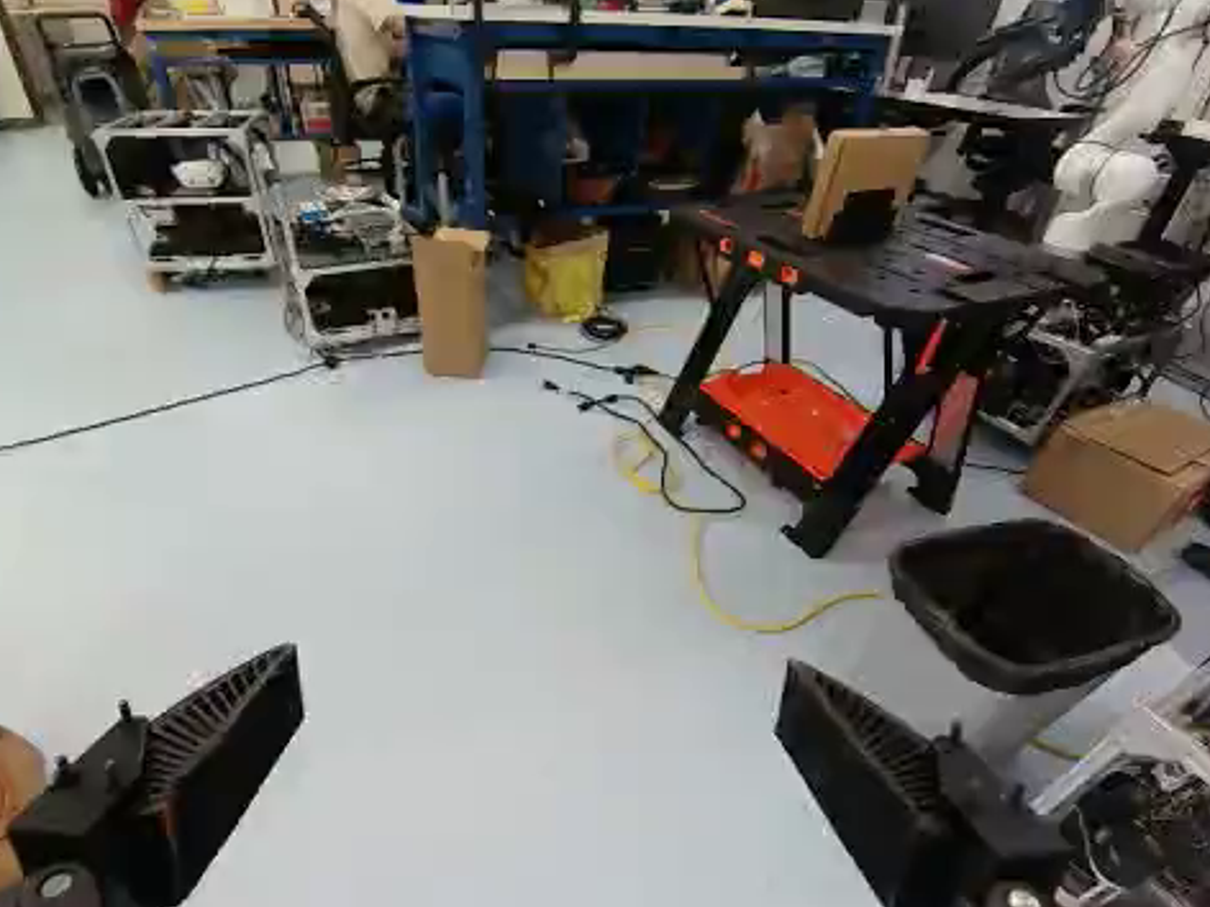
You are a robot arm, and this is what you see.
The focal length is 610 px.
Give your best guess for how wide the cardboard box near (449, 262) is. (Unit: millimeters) 236 mm
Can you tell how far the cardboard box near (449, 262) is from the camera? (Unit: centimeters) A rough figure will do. 206 cm
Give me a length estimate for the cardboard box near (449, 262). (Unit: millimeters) 489 mm
